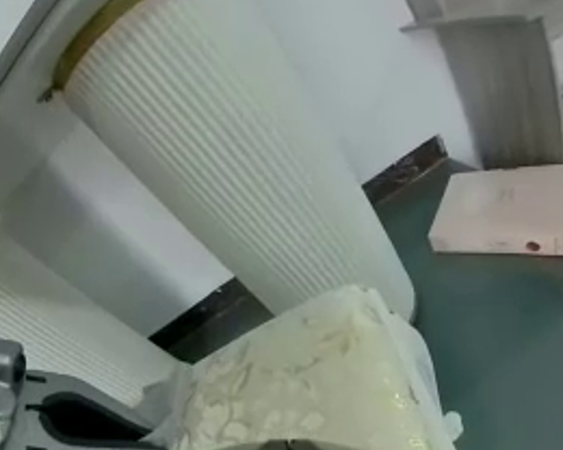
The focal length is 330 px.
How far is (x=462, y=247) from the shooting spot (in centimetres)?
70.2

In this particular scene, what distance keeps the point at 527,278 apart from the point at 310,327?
0.580 meters

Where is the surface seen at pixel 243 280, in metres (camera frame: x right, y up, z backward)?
(-0.066, -0.095, -0.556)

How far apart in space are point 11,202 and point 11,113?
628 millimetres

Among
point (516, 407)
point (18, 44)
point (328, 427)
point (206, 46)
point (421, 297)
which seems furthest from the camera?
point (421, 297)

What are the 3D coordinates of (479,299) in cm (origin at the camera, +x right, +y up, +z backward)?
(40.3, -14.2, -59.0)

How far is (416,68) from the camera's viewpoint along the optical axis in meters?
0.894

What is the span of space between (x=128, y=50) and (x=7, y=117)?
0.605ft

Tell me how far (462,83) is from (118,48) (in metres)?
0.947

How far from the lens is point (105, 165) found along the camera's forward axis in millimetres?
843

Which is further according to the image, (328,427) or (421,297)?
(421,297)

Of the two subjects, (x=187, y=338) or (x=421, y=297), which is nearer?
(x=421, y=297)

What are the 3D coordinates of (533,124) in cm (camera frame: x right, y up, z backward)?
(61.8, 26.9, -69.1)

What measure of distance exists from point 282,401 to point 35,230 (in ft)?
3.234

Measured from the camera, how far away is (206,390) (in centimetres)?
23.8

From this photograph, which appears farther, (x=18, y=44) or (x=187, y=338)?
(x=187, y=338)

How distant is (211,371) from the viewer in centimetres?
25.4

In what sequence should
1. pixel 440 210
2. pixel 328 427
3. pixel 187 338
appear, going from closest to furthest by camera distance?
pixel 328 427 < pixel 440 210 < pixel 187 338

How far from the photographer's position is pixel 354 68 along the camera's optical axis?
864mm

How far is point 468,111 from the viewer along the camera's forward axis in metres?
0.951

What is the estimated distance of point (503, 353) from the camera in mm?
481

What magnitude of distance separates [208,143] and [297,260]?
21.6 centimetres

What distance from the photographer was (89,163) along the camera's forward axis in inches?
32.68
